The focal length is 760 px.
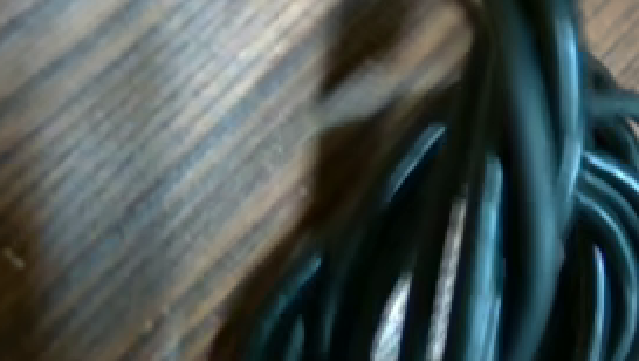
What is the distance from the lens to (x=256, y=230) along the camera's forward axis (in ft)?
0.38

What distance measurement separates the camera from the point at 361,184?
12.0 cm

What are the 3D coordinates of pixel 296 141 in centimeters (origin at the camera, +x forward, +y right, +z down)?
(11.5, -0.3, -0.5)

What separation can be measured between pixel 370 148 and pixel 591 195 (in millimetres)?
36

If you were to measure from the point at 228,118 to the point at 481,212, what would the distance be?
4.0 cm

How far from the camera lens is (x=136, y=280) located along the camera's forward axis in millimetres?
109

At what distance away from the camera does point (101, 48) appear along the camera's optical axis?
10.2 centimetres

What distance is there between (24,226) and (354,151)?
0.05 m

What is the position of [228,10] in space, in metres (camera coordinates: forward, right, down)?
(0.108, -0.012, -0.023)

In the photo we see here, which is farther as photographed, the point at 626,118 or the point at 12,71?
the point at 626,118

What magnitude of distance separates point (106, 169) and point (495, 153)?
5.1 centimetres

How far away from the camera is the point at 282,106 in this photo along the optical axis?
0.11 meters

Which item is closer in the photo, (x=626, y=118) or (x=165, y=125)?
(x=165, y=125)

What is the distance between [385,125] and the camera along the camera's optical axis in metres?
0.12

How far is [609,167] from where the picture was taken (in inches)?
4.70

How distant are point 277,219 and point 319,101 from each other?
1.8cm

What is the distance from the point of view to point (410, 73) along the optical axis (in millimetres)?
121

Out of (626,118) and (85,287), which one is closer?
(85,287)

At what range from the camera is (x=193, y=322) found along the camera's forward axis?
113 millimetres

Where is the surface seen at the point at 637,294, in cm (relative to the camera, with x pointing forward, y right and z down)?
(12.7, 5.6, 2.0)

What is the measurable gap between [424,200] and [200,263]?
1.36 inches
